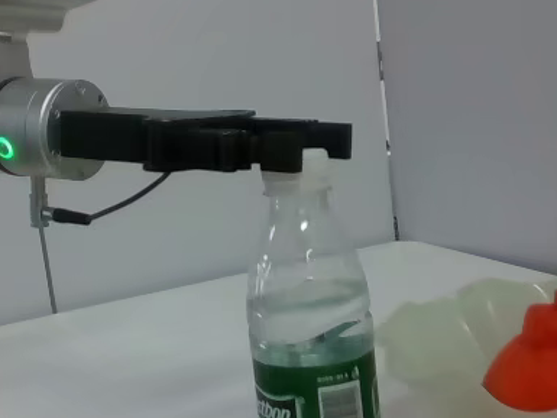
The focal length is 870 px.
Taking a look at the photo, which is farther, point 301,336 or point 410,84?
point 410,84

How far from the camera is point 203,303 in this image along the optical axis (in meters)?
0.848

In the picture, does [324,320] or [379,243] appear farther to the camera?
[379,243]

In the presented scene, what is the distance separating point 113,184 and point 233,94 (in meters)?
0.160

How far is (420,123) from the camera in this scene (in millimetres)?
965

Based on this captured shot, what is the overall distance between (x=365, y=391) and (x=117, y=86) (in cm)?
54.5

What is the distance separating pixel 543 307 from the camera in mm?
472

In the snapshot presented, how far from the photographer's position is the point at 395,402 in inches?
22.13

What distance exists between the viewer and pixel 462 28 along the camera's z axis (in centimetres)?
87.6

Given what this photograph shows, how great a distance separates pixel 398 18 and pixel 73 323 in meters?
0.472

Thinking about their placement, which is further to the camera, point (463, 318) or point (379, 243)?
point (379, 243)

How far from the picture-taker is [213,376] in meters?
0.641

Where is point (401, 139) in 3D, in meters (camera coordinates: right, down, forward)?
(0.139, -0.079, 1.002)

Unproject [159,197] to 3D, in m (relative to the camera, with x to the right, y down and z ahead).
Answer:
(-0.124, -0.012, 0.906)

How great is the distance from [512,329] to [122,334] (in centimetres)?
34.8

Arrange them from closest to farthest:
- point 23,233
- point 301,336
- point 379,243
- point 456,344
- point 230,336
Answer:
1. point 301,336
2. point 456,344
3. point 230,336
4. point 23,233
5. point 379,243

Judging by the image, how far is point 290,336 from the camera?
39.4 centimetres

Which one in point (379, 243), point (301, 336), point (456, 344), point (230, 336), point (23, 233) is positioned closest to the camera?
point (301, 336)

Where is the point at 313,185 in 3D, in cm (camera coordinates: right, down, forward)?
(1.6, -1.1, 40.3)

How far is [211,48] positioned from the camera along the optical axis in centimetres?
90.7

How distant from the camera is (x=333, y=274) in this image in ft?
1.320

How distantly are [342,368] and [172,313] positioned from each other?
0.446 m

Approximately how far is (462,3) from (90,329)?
18.65 inches
